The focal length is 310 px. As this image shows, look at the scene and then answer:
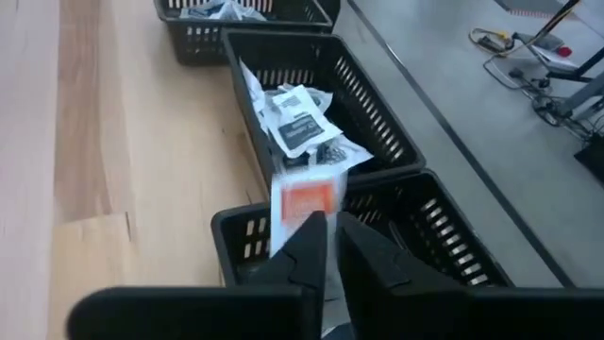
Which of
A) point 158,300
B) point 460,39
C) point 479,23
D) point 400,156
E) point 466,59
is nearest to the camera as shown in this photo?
point 158,300

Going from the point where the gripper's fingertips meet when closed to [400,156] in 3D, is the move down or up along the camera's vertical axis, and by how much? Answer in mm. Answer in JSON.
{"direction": "up", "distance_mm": 29}

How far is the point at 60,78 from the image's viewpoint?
0.241m

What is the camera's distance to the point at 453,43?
94.33 inches

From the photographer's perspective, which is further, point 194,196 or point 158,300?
point 194,196

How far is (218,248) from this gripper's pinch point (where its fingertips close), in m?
0.066

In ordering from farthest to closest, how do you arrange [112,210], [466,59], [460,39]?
1. [460,39]
2. [466,59]
3. [112,210]

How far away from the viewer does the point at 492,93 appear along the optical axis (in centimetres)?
209.3

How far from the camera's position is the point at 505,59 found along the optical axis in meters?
2.486

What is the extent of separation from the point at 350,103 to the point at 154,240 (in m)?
0.192

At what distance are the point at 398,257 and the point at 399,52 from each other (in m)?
2.263

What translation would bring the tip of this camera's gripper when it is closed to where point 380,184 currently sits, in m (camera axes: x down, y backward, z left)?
(-0.009, -0.089, -0.040)

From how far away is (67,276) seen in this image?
167 mm

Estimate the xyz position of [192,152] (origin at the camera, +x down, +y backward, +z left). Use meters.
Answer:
(-0.014, -0.235, 0.084)

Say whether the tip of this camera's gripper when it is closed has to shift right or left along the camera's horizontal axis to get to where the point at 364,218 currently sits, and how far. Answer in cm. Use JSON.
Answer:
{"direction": "right", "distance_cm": 3.5}

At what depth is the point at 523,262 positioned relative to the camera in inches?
50.64

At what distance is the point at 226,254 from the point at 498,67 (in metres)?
2.829

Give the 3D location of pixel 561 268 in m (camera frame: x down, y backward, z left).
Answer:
(0.425, -1.320, -1.118)

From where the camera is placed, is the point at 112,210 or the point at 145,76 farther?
the point at 145,76

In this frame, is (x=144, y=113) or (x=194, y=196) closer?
(x=194, y=196)

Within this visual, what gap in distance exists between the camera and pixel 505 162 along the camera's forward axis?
165.5cm

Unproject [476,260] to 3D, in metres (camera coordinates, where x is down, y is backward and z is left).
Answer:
(0.056, -0.191, -0.109)

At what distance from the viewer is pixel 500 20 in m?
2.891

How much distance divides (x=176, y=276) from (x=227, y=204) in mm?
57

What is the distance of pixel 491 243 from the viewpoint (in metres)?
1.302

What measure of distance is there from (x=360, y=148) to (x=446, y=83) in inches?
80.23

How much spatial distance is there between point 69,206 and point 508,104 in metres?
2.455
